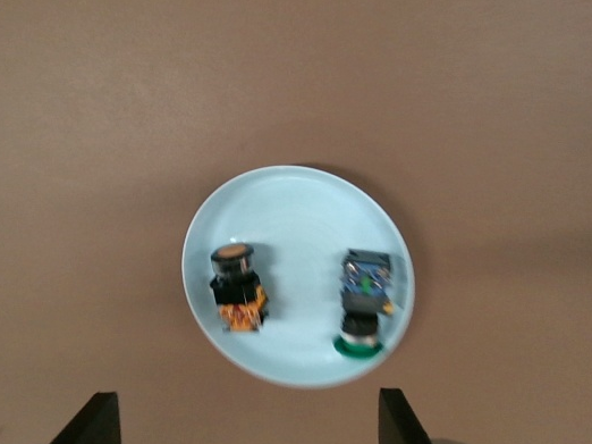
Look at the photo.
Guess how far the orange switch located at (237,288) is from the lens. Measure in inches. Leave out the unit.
13.6
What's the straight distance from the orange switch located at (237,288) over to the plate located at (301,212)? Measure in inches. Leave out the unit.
3.1
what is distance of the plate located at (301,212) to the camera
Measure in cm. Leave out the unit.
34.6
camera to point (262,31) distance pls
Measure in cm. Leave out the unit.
32.0
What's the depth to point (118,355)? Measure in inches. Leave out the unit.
17.0
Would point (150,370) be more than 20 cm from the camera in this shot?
Yes.
